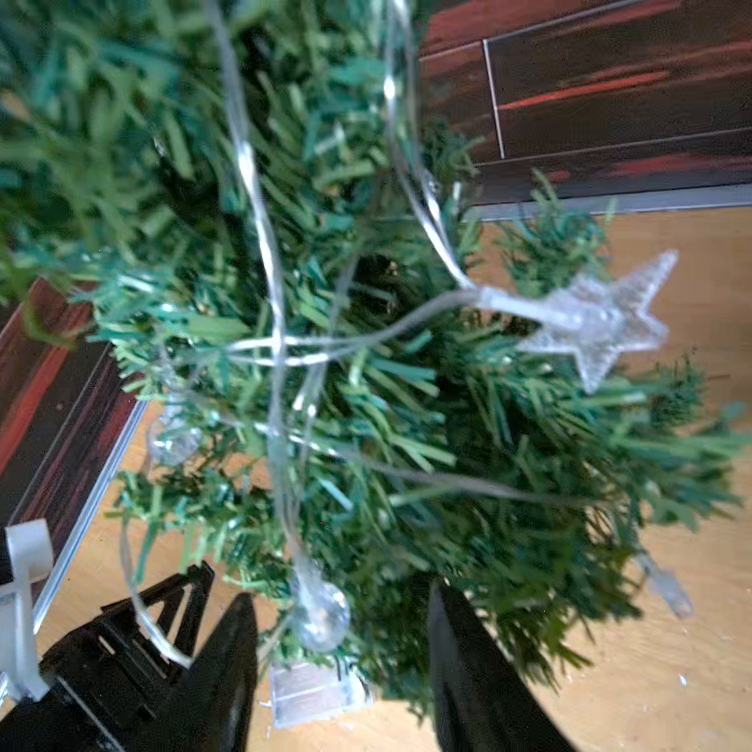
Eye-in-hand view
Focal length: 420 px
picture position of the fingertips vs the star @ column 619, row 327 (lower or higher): lower
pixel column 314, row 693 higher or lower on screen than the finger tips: lower
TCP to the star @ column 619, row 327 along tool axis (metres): 0.024
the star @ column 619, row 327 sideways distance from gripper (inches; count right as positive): 2.4
